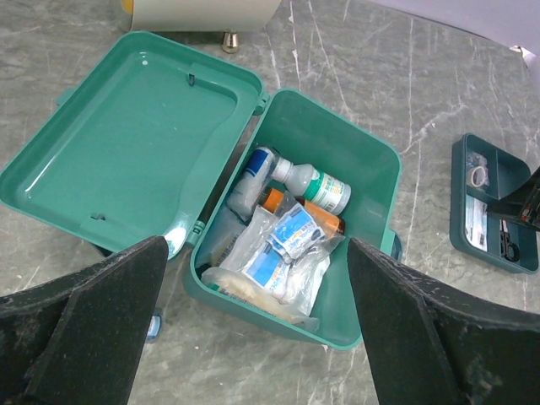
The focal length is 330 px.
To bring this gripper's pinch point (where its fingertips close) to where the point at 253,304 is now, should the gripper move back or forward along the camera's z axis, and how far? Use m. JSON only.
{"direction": "forward", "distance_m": 0.136}

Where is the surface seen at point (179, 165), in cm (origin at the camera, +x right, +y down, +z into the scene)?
(-8.2, -3.6, 30.2)

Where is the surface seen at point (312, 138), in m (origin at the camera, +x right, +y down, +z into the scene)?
(0.050, -0.076, 0.380)

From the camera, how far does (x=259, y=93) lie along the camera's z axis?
13.05 inches

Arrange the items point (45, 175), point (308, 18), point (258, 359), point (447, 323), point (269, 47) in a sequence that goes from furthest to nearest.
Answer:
point (308, 18) > point (269, 47) > point (258, 359) > point (45, 175) > point (447, 323)

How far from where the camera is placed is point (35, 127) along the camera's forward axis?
0.36m

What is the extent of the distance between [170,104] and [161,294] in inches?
7.70

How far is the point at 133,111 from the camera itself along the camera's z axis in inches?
12.56

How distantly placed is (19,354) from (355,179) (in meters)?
0.38

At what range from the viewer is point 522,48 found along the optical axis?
0.79 m

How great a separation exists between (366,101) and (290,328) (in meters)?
0.42

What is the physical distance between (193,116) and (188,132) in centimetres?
1.9

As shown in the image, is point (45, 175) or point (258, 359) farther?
point (258, 359)

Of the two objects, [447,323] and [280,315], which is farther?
[280,315]

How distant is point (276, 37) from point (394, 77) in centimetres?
22.6

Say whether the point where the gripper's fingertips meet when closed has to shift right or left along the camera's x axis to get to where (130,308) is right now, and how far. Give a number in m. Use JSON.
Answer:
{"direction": "left", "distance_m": 0.049}

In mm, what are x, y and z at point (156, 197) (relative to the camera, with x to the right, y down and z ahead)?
(-98, -6, 287)

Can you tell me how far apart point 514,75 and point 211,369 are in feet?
2.81

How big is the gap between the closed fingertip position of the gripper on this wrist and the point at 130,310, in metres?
0.06

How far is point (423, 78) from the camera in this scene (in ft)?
2.01

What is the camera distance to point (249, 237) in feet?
1.15

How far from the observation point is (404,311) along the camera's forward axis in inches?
3.28

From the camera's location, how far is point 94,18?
1.387 ft

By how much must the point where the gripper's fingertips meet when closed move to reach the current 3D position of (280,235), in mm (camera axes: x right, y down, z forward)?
(11, 14, 196)

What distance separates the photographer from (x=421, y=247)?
48.1cm

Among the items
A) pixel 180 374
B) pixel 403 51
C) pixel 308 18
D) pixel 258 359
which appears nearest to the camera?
pixel 180 374

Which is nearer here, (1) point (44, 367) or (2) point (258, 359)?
(1) point (44, 367)
